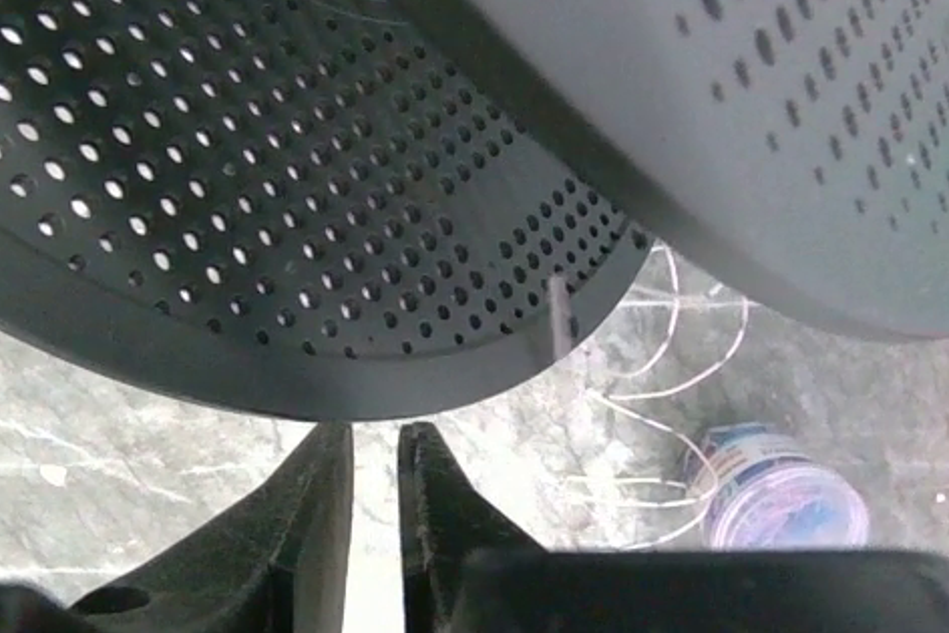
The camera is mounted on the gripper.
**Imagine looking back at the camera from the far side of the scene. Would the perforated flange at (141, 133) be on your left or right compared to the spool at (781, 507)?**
right

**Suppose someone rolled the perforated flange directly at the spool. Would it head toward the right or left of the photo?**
right

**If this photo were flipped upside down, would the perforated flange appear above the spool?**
no

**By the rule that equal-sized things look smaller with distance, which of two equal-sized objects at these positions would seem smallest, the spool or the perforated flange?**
the spool

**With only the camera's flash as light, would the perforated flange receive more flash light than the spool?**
yes

